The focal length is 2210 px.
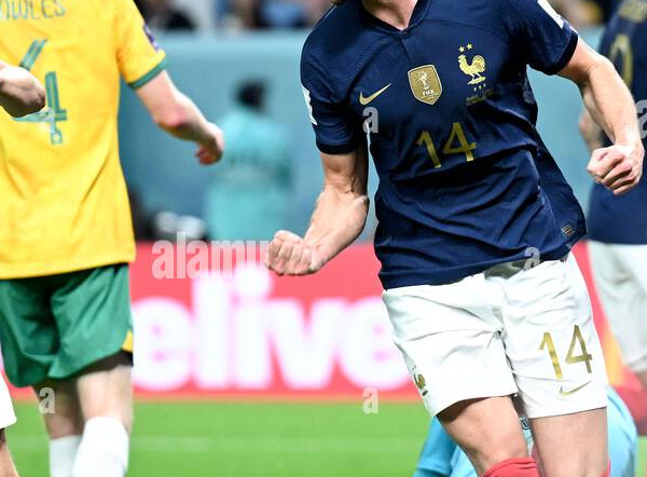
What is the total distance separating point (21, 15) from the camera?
839 cm

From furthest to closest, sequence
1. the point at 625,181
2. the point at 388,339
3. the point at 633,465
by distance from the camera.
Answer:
the point at 388,339, the point at 633,465, the point at 625,181

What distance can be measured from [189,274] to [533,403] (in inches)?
379

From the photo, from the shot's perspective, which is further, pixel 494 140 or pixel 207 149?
pixel 207 149

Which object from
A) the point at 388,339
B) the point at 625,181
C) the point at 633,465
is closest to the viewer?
the point at 625,181

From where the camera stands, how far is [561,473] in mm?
6470

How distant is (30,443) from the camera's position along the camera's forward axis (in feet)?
47.0

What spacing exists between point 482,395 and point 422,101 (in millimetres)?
861

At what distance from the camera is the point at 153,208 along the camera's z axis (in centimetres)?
1849

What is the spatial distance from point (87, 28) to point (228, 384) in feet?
26.3

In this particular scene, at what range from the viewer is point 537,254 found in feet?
21.4

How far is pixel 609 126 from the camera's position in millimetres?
6503

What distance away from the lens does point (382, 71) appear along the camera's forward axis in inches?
255

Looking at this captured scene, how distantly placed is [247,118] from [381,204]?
36.0 feet

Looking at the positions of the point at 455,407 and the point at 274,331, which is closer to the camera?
the point at 455,407

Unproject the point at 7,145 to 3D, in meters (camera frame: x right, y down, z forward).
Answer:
(-1.21, -0.36, 8.40)

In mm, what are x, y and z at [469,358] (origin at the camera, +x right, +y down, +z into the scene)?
(420, 346, 6393)

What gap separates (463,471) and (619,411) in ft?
2.36

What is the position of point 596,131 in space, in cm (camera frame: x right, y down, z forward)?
(112, -44, 914)

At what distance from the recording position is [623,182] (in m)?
6.20

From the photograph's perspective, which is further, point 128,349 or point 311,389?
point 311,389

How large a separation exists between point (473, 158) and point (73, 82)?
240cm

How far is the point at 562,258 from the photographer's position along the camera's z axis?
260 inches
